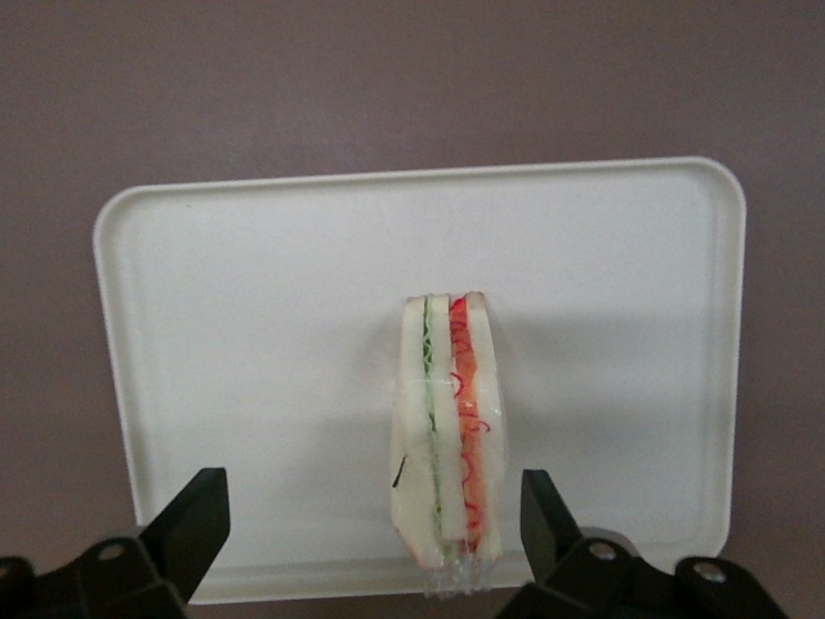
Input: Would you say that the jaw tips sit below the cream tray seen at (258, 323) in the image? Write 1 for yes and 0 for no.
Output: 1
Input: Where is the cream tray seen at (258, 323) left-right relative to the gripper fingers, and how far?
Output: left 83 millimetres
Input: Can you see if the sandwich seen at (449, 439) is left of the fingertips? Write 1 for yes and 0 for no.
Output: 0
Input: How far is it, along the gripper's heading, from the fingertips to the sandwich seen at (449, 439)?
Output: around 78 millimetres
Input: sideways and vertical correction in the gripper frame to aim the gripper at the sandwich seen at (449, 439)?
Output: right 29 millimetres and down 21 millimetres
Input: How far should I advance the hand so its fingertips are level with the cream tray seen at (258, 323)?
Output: around 148 millimetres
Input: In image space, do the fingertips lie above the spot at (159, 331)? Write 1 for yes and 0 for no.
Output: 0
